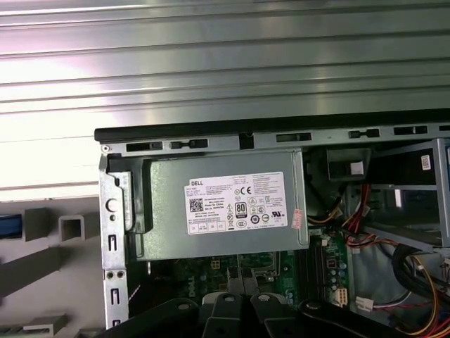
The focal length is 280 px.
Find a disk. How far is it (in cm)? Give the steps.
Position in the image: (8, 226)
Opposite edges: (11, 215), (11, 238)
Apparent size = 238 - 215 = 23 px
True size ≈ 2.6 cm
Distance = focal length * true size / apparent size = 280 * 2.6 / 23 = 31.7 cm
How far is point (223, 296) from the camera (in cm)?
11.3
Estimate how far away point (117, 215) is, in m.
0.200
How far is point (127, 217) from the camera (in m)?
0.201
